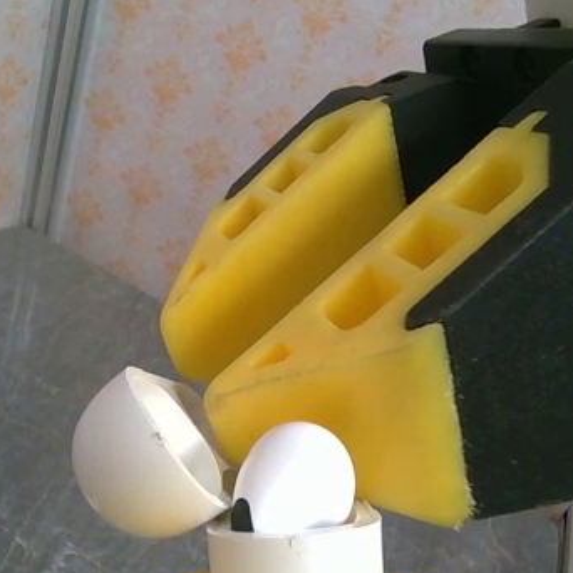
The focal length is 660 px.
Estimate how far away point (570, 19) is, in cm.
13.0
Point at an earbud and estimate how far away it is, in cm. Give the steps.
Location: (297, 473)
Edge pixels: (237, 479), (354, 479)
Size in the image = 354 − 237 = 117 px
Actual size ≈ 1.4 cm
Depth = focal length × actual size / size in the image = 660 × 1.4 / 117 = 7.9 cm
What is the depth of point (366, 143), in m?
0.125
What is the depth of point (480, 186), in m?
0.095
